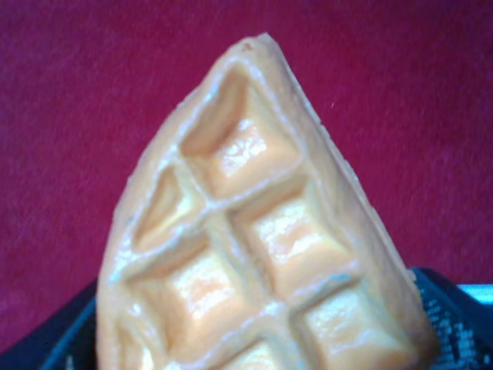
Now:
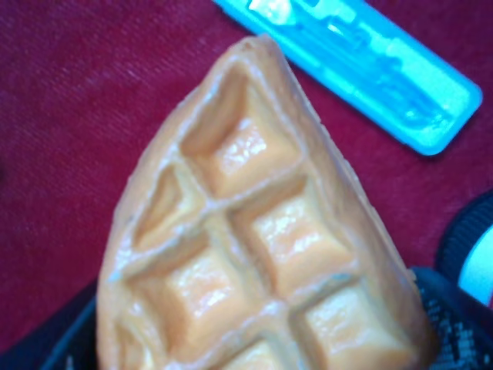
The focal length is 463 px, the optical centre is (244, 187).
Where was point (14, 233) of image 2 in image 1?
out of view
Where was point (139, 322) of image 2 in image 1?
moved
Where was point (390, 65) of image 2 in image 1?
out of view
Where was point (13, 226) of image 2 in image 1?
out of view
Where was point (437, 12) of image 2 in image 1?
out of view
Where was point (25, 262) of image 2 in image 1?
out of view
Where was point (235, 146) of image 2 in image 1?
moved
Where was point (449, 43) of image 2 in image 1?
out of view
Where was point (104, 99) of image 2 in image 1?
out of view
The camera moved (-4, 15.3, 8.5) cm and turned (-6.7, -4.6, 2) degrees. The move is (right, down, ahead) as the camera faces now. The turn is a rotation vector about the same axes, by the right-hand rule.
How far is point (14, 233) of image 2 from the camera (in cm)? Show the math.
Same point in image 1: out of view, so can't triangulate
Depth by eye ≈ 23.8 cm
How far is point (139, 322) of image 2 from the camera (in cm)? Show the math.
Same point in image 1: it moved, so can't triangulate
Depth by eye ≈ 8.4 cm
